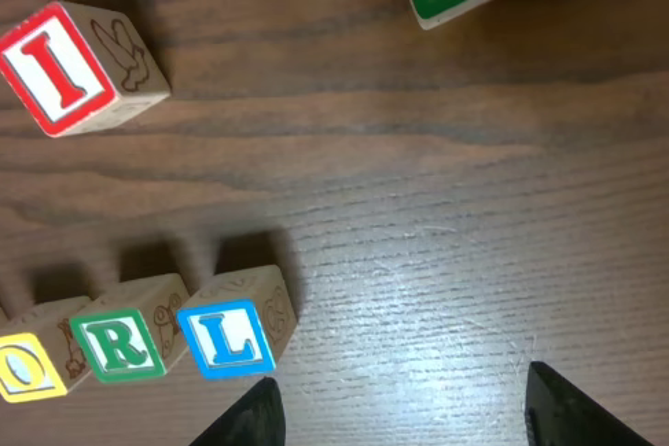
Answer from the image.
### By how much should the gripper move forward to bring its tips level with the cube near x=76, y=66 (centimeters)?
6.7 centimeters.

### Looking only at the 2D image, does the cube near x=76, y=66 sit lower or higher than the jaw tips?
Higher.

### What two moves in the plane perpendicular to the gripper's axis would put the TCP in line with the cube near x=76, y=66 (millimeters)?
Left 93 millimeters, up 65 millimeters.

